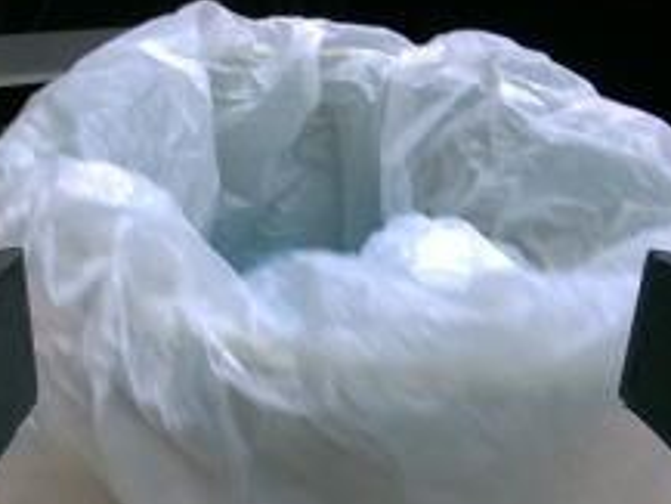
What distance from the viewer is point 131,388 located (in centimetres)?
12.1

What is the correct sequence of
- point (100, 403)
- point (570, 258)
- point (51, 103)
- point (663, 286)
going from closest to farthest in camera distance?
point (663, 286) < point (100, 403) < point (51, 103) < point (570, 258)

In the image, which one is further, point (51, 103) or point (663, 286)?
point (51, 103)

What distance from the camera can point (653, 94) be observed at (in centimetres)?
140.1

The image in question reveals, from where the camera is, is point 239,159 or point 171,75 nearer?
point 171,75

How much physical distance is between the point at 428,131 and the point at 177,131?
0.353 ft

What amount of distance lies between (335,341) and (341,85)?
186 millimetres

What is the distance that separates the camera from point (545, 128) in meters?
0.245

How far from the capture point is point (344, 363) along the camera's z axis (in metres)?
0.125

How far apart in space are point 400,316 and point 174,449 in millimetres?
50

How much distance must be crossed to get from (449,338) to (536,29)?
1.629 metres

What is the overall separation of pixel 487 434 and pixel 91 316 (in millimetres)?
79

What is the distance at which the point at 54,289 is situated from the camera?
12.2cm

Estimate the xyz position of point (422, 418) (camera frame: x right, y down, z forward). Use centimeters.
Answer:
(1.6, 3.1, 12.7)

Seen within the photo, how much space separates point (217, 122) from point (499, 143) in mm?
111

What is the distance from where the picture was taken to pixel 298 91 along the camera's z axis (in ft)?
0.934

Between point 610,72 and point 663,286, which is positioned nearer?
point 663,286

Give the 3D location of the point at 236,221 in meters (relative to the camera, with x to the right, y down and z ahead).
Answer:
(-0.045, -0.014, 0.298)

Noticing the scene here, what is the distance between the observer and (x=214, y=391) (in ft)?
0.402

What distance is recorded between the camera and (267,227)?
306 millimetres

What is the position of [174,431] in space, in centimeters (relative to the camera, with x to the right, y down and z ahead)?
(-3.0, 3.3, 12.3)

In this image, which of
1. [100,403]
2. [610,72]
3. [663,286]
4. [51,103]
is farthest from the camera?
[610,72]

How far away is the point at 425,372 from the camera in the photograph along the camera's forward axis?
12.7 centimetres
